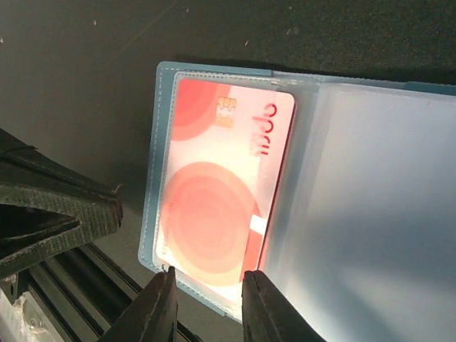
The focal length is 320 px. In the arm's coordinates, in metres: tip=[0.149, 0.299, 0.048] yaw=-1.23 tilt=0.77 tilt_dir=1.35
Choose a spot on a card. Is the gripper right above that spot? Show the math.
Card: pixel (230, 129)
Where the gripper would land: (263, 260)
Offset right in the image: about -0.014 m
Offset up in the image: about 0.048 m
Image right, in the arm's axes = (cos(yaw), sin(yaw)) = (cos(-1.23), sin(-1.23)) = (0.334, -0.942)
Image up, in the arm's axes = (-sin(yaw), cos(yaw)) = (0.942, 0.334)
Move = offset right * image right + offset up * image up = -0.014 * (0.334, -0.942) + 0.048 * (0.942, 0.334) = (0.041, 0.029) m
Goal = tip + move = (0.149, 0.299) + (0.041, 0.029) = (0.190, 0.328) m
Distance to move = sqrt(0.041^2 + 0.029^2) = 0.050 m
Lined up (within 0.02 m)? 0.050 >= 0.02, so no
